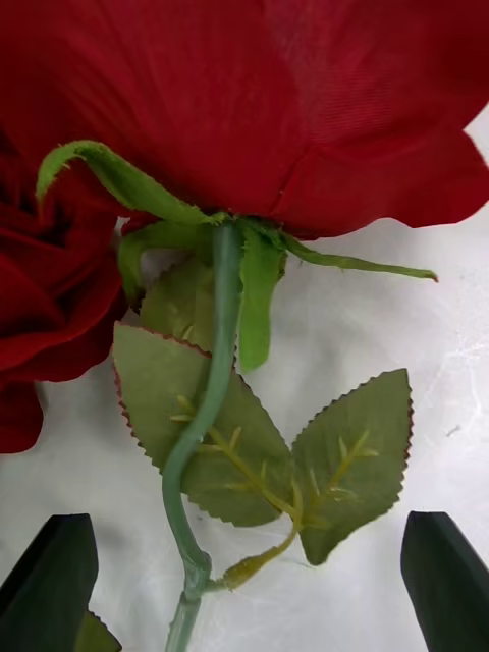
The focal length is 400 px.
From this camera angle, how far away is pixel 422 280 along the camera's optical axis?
11.7 centimetres

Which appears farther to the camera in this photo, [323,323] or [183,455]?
[323,323]

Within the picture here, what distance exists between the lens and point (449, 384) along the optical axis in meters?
0.119

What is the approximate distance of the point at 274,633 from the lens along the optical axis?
0.128m

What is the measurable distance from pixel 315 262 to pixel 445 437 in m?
0.067

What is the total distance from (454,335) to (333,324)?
0.036 meters

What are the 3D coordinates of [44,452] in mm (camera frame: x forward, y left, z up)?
(126, 62, -40)

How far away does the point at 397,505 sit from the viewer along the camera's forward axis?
0.123m

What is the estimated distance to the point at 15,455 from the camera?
12.7 cm

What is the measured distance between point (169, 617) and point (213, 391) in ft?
0.306

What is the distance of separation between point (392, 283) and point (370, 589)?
9.7 centimetres

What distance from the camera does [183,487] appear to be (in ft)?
0.307

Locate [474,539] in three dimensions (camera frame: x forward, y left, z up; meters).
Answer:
(0.123, -0.073, -0.066)

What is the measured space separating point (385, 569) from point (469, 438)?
0.049 m

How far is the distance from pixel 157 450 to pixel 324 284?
0.216 ft

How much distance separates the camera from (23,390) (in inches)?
4.73

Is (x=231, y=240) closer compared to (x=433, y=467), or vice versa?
(x=231, y=240)

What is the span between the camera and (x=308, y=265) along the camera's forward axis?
0.388ft

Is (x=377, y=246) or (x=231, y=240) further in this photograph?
(x=377, y=246)

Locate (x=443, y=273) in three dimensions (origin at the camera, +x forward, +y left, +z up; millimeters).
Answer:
(117, -60, 16)

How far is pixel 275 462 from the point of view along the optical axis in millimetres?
96
